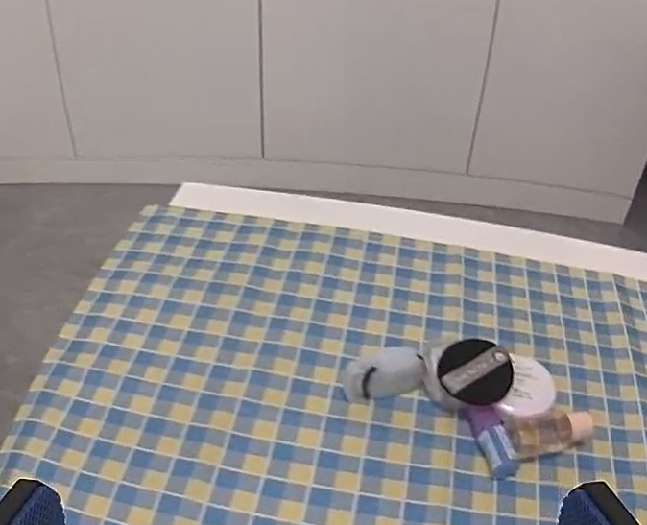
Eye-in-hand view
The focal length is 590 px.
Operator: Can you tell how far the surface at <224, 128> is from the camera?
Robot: 129.0 centimeters
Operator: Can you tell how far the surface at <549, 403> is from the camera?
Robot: 37.9 centimeters
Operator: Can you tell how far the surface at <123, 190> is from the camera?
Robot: 137.2 centimeters
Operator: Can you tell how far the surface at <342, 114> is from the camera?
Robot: 125.6 centimeters
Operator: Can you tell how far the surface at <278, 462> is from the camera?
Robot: 35.4 centimeters
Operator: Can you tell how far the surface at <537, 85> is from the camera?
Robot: 116.9 centimeters
